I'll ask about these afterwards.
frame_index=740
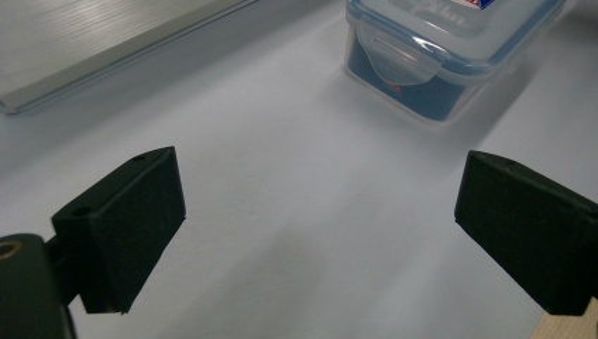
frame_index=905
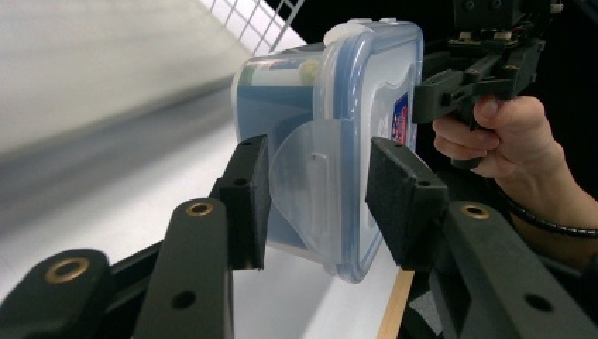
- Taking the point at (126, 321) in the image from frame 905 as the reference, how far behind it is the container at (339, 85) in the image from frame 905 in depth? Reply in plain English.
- 4.3 cm.
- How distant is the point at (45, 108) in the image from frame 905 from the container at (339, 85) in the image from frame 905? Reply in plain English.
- 20.2 cm
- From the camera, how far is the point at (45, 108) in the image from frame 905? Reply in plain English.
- 19.9 cm from the camera.
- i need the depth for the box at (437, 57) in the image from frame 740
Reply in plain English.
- Maybe 15.0 cm.
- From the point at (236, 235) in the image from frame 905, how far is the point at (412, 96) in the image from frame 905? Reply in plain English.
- I get 14.1 cm.
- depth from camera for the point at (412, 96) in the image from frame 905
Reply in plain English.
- Depth: 17.9 cm.
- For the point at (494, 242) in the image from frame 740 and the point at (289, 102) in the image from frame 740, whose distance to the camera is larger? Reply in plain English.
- I think the point at (289, 102) in the image from frame 740.
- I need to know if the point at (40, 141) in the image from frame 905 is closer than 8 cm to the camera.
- No
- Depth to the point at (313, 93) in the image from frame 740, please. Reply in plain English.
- 20.0 cm from the camera.
